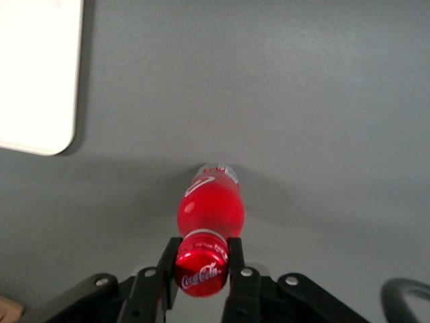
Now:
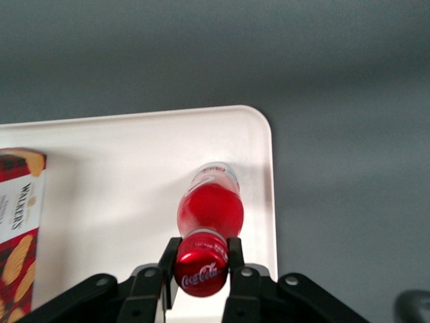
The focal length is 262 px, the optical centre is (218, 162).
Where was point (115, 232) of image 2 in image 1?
out of view
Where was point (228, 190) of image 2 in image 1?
moved
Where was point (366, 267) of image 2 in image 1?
[163, 126]
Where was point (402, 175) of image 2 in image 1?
[218, 39]
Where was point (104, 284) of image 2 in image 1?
on the gripper
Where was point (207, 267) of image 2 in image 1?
moved
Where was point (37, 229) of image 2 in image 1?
out of view
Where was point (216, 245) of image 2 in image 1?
moved
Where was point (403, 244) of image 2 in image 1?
[203, 112]
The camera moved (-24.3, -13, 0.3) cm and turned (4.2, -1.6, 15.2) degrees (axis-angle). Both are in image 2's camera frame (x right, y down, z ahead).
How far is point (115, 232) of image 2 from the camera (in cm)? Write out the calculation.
Same point in image 1: out of view, so can't triangulate
Depth: about 31.2 cm
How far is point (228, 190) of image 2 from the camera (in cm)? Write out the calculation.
Same point in image 1: it moved, so can't triangulate
Depth: about 19.7 cm
